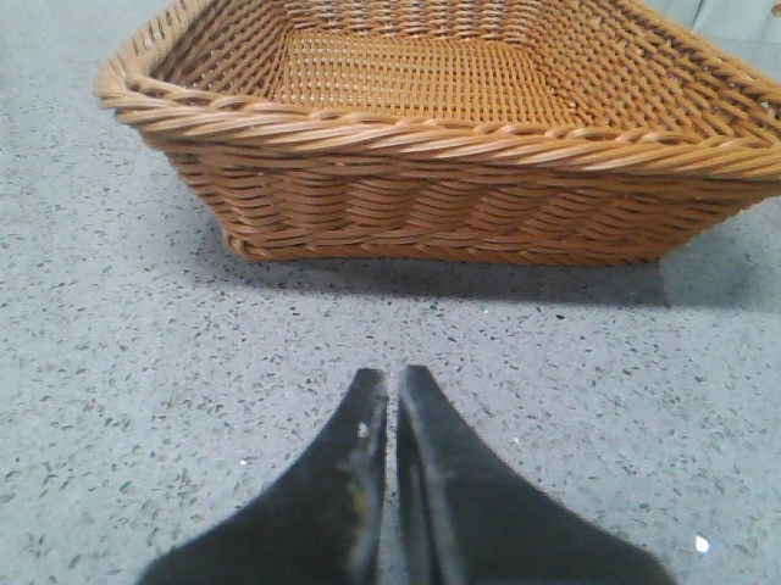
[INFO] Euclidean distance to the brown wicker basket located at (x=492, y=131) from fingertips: 4.0 inches
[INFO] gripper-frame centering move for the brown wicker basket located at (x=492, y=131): right 1.2 inches, then up 1.9 inches
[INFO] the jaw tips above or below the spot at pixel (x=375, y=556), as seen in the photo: above
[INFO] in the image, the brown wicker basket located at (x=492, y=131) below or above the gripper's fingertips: above
